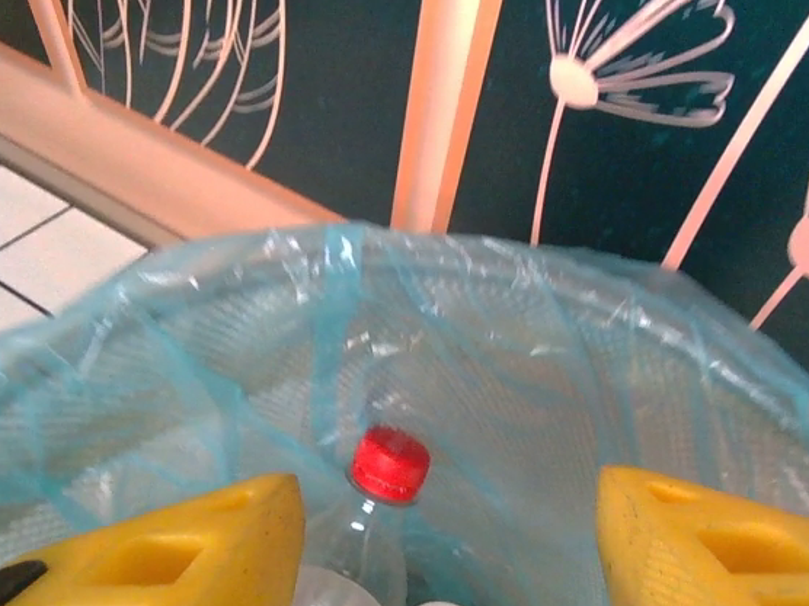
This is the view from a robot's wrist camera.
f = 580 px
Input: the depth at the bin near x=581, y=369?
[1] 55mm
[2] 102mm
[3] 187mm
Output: 3
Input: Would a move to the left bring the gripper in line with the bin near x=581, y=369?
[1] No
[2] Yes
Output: 1
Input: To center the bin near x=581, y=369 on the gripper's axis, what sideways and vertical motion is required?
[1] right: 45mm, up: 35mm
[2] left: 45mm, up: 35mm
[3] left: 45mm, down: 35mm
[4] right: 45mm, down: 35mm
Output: 4
